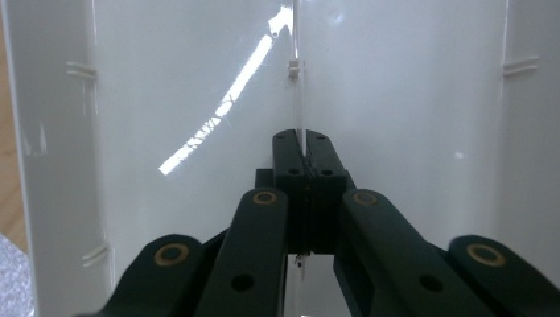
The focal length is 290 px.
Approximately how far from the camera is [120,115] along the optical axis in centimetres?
14.6

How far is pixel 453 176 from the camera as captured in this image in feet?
0.478

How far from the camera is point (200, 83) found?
0.142 m

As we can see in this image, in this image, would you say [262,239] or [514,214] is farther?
[514,214]

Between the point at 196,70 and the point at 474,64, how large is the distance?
0.135 metres

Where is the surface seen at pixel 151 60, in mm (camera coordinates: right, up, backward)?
(-63, 49, -140)

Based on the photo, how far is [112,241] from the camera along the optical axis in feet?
0.501

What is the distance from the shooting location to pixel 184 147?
0.147m

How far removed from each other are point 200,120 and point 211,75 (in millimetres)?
23

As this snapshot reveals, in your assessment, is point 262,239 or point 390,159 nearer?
point 262,239

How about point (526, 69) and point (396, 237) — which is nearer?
point (396, 237)

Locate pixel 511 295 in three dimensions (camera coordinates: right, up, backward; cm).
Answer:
(4.2, -2.5, -5.2)

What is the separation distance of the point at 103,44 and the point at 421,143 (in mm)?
166

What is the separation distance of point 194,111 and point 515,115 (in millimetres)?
157

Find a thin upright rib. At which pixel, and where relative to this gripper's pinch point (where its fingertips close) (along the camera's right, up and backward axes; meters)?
(295,40), offset (-0.003, 0.058, -0.024)

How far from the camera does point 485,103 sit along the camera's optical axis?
140 millimetres

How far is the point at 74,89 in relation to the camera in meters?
0.136

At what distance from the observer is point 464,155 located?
14.4cm
